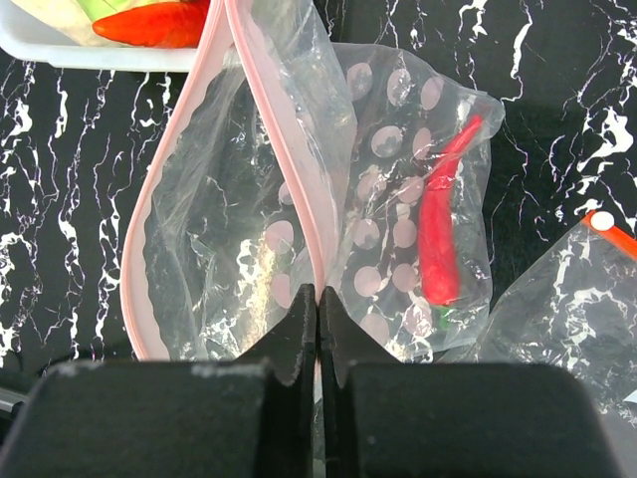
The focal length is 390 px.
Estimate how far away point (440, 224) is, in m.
0.343
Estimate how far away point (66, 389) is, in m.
0.033
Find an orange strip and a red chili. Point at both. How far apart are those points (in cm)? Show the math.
Orange strip: at (608, 225), depth ≈ 33.0 cm
Red chili: at (438, 239), depth ≈ 34.3 cm
Difference in the image plane ≈ 14.4 cm
Depth difference = 34.3 − 33.0 = 1.3 cm
Straight-line distance = √(difference in the image plane² + depth difference²) = √(14.4² + 1.3²) = 14.5 cm
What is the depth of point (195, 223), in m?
0.397
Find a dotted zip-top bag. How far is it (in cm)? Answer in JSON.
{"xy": [398, 200], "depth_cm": 35.6}
